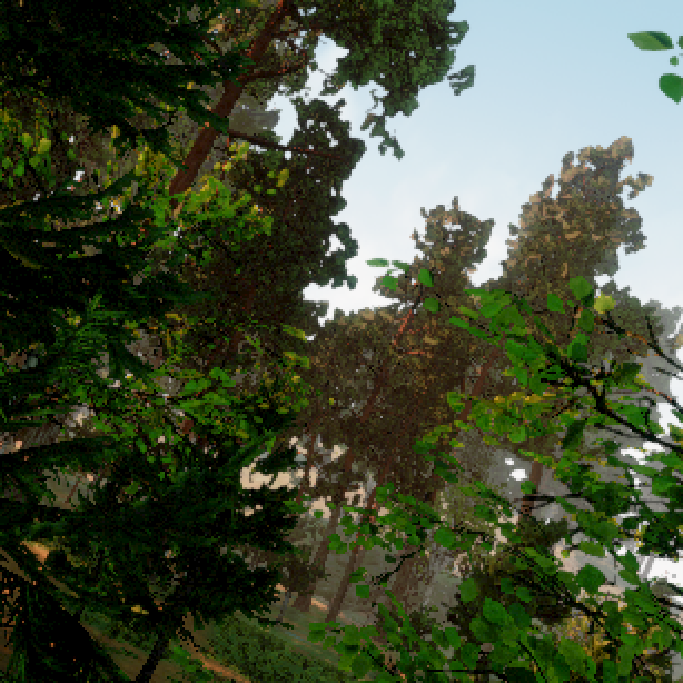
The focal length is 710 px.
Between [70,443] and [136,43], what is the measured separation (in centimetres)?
377

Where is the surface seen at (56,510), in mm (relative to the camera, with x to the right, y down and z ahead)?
(-1643, 977, 3827)

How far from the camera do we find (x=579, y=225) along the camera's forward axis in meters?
68.0

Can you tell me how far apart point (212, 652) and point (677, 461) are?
2498cm

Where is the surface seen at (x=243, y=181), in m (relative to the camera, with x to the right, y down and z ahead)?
(-6.27, -9.75, 43.96)

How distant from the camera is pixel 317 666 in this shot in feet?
110

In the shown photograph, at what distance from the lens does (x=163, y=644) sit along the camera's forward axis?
1561 cm

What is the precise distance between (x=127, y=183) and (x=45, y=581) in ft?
11.4

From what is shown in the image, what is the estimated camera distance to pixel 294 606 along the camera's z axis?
5502 cm

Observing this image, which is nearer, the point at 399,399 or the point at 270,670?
the point at 270,670

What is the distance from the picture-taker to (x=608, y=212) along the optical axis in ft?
226

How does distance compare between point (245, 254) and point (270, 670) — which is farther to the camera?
point (245, 254)

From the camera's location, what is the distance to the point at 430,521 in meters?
5.08

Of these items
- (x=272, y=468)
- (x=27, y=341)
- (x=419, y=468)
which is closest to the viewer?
(x=27, y=341)

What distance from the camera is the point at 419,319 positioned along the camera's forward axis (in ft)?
205

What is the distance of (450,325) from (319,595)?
31870mm

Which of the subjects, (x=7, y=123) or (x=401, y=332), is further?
(x=401, y=332)

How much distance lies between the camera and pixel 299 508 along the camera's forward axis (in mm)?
6033

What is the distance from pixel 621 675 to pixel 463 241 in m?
62.3

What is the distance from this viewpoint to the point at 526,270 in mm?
66743

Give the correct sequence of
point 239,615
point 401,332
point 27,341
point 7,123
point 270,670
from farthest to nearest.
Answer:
1. point 401,332
2. point 239,615
3. point 270,670
4. point 7,123
5. point 27,341

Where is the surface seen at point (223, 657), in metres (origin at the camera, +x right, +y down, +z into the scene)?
(-5.00, 13.29, 28.77)

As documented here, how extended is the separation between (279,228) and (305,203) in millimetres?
6789
